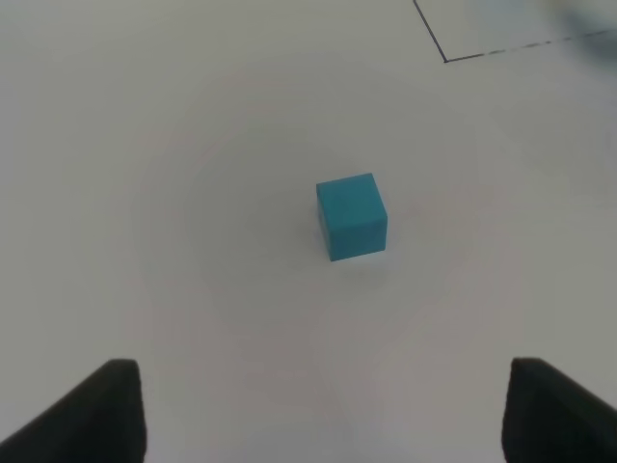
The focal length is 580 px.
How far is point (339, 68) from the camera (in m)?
0.532
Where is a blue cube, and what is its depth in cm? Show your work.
Position in the image: (352, 217)
Edges: (345, 179), (361, 255)
Size in the image = sqrt((361 - 345)**2 + (255 - 179)**2) = 78 px
True size ~ 5.5 cm
Depth = focal length * true size / size in the image = 580 * 5.5 / 78 = 40.9 cm
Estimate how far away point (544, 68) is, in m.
0.515
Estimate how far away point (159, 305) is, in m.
0.400
